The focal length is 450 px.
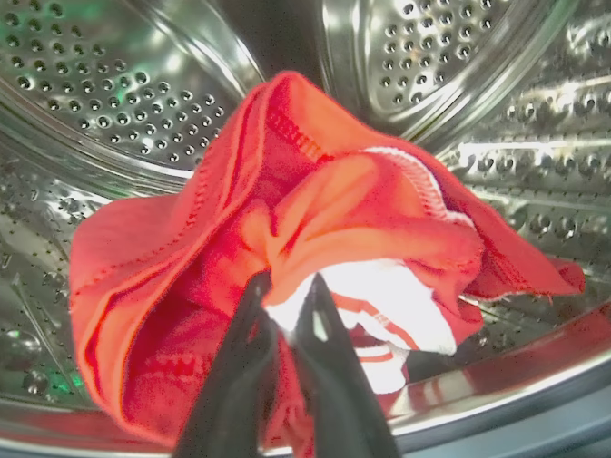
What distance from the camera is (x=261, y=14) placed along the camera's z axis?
0.346 meters

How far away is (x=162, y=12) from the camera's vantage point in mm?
351

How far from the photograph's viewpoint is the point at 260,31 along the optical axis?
351 mm

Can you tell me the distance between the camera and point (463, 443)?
14.3cm

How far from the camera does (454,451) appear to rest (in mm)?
144

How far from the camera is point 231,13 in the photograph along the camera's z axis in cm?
34.9

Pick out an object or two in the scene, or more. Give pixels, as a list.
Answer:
- red garment [340, 203]
- drum [66, 76]
